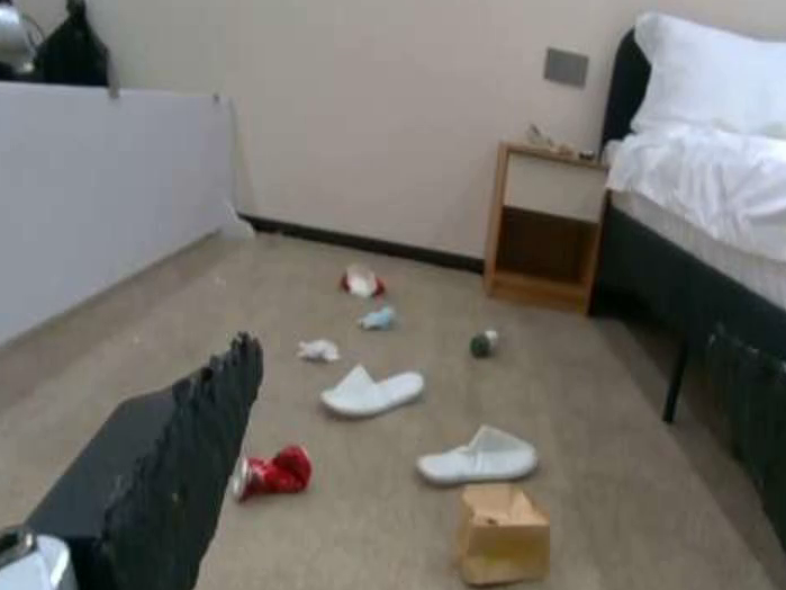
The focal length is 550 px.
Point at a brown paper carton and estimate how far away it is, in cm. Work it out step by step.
Pixel: (504, 539)
Endpoints: (459, 534), (549, 534)
Apparent size = 549 - 459 = 90 px
Actual size ≈ 14.0 cm
Distance = focal length · actual size / apparent size = 550 · 14.0 / 90 = 85.6 cm
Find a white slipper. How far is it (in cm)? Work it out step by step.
Pixel: (496, 455)
Endpoints: (420, 459), (534, 450)
Apparent size = √((534 - 420)² + (459 - 450)²) = 114 px
Actual size ≈ 24.2 cm
Distance = focal length · actual size / apparent size = 550 · 24.2 / 114 = 116.8 cm
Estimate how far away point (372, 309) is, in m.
1.807
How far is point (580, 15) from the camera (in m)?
2.193
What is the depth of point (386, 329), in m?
1.693
